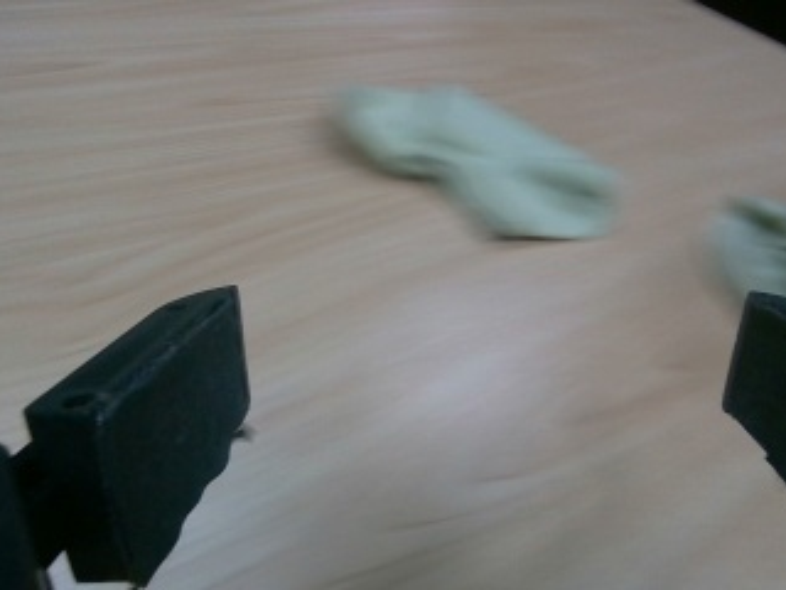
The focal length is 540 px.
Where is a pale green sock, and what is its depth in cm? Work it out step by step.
Pixel: (536, 190)
Edge pixels: (349, 91), (604, 229)
Apparent span = sqrt((604 - 349)**2 + (229 - 91)**2) = 290 px
Physical span ~ 14.2 cm
Depth = focal length * physical span / apparent span = 540 * 14.2 / 290 = 26.4 cm
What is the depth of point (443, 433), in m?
0.161
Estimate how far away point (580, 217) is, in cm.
24.7
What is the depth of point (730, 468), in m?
0.169
